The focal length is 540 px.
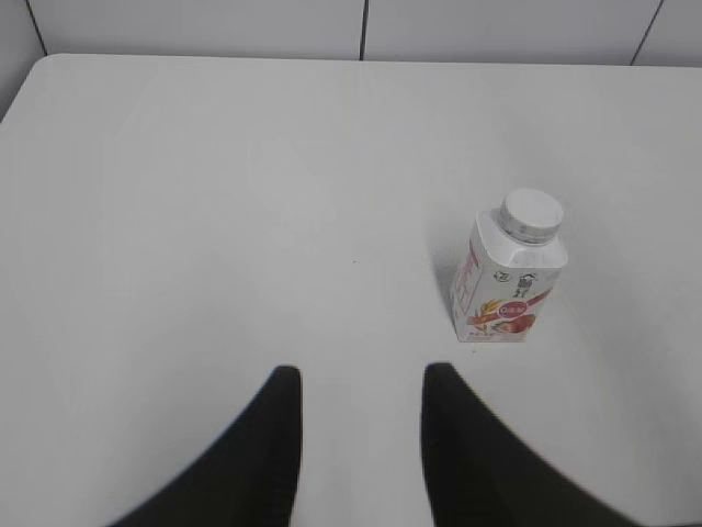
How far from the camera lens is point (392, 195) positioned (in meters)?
0.534

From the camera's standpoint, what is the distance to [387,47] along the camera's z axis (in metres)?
0.713

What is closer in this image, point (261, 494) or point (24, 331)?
point (261, 494)

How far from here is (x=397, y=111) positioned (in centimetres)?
64.2

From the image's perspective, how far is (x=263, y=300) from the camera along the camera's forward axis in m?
0.433

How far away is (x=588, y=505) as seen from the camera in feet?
0.230

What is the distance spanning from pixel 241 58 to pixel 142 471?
21.12 inches

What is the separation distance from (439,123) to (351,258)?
0.243m

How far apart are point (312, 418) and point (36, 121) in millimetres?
450

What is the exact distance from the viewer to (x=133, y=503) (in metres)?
0.323

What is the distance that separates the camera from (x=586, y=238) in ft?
1.661

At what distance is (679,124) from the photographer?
2.144 feet

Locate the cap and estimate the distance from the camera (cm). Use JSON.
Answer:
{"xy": [532, 212], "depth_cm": 33.9}

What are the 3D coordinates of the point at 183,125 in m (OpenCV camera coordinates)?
(-0.187, -0.134, 0.591)

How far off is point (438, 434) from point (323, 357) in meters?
0.305

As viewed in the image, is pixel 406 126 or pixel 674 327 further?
pixel 406 126

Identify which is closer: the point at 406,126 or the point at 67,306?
the point at 67,306

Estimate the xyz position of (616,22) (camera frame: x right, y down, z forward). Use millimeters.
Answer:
(335, -288, 693)
